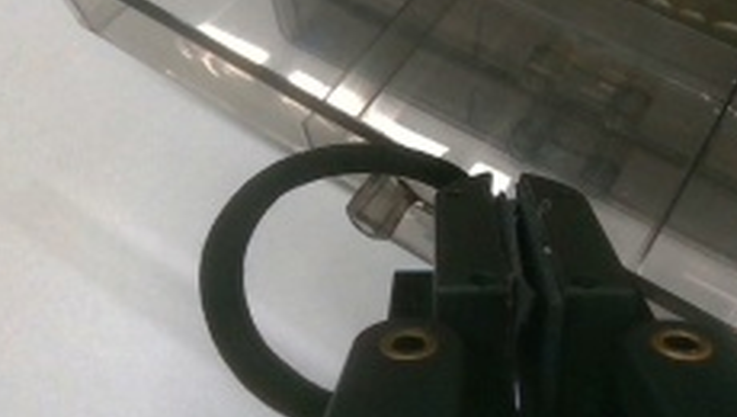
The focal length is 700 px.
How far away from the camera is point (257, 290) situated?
0.731 feet

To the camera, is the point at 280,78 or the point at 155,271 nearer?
the point at 280,78

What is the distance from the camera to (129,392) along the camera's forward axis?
210 millimetres

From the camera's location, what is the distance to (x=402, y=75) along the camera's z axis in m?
0.242

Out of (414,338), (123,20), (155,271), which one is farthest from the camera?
(155,271)

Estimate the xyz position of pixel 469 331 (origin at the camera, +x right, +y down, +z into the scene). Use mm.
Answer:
(12, 14, 79)

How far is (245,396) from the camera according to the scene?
8.15 inches

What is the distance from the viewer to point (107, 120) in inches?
10.22

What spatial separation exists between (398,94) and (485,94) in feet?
0.134

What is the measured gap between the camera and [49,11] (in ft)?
0.945

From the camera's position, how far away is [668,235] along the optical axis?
219 millimetres

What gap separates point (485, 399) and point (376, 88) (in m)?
0.187

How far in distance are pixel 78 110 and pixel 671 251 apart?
0.213m

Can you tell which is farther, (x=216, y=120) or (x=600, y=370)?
(x=216, y=120)

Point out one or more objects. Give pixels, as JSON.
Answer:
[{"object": "smoked clear plastic drawer box", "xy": [719, 20]}, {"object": "small clear knob", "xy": [376, 203]}, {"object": "black ring", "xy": [238, 280]}]

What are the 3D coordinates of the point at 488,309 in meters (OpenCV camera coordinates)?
(0.014, 0.011, 0.078)

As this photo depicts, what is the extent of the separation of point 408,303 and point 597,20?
109 mm

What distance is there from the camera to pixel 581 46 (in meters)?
0.176
